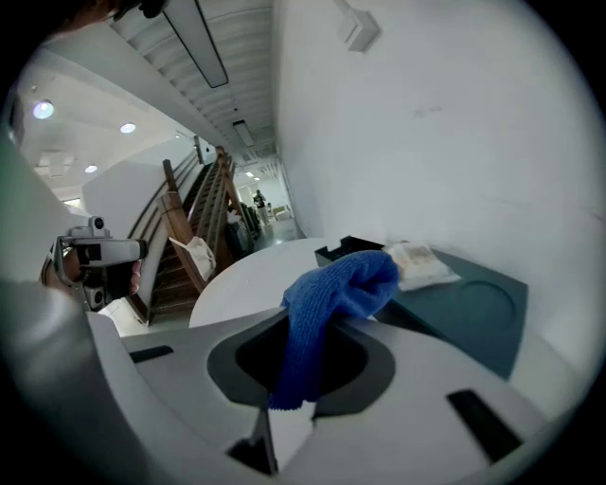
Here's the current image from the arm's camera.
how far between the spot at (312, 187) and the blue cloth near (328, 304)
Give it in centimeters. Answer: ~118.7 centimeters
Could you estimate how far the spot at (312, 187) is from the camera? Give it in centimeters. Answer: ~115.8 centimeters
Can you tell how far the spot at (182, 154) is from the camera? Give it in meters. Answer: ~3.022 meters
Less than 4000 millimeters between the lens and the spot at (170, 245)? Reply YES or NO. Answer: YES
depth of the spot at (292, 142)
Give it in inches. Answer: ~53.9 inches
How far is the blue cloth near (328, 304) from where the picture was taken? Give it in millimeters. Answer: ~76 millimeters
